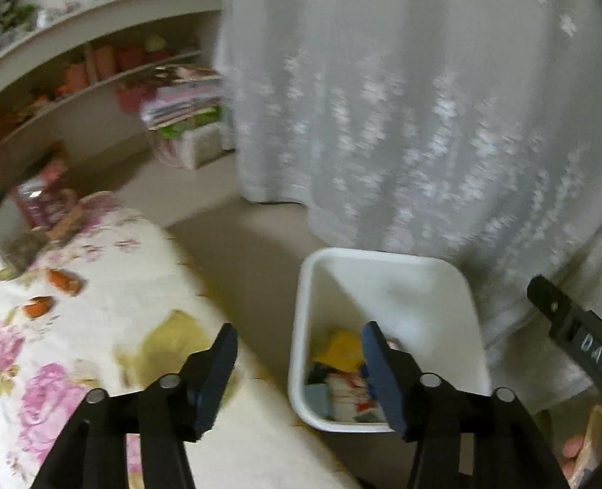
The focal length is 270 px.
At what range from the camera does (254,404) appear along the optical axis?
0.215 metres

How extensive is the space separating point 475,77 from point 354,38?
20.2cm

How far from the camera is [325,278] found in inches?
14.38

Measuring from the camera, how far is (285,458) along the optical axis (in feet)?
0.591

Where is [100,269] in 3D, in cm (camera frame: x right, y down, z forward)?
(-29.4, 3.1, 31.3)

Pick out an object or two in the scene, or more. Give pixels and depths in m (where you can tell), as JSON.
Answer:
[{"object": "white lace curtain", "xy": [415, 127]}, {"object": "white bin", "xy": [393, 279], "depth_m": 0.369}, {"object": "floral tablecloth", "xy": [86, 384]}]

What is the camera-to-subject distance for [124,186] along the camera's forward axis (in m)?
0.927

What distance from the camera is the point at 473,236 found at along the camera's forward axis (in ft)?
1.168

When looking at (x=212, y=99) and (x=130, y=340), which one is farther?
(x=212, y=99)

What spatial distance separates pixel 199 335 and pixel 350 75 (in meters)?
0.440

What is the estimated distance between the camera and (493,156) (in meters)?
0.269

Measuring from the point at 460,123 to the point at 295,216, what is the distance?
53.6 centimetres

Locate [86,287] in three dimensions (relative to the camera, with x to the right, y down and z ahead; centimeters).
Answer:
(-30.8, 5.5, 29.0)

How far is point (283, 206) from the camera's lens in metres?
0.813

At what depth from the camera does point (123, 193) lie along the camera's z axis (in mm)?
896

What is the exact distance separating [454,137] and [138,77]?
1.261 meters

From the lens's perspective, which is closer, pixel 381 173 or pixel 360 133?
pixel 360 133

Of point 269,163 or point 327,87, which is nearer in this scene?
point 327,87
